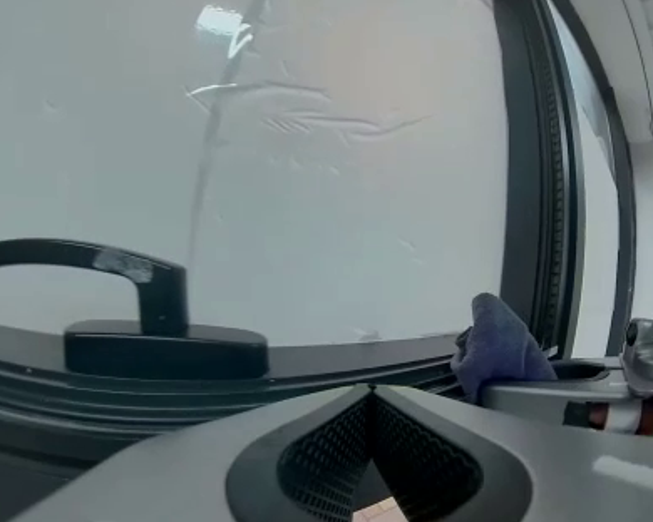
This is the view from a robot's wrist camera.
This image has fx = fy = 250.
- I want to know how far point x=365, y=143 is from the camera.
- 22.1 cm
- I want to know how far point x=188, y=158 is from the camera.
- 16.5 cm
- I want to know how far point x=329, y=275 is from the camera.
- 21.2 cm
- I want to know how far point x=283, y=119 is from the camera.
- 19.0 cm
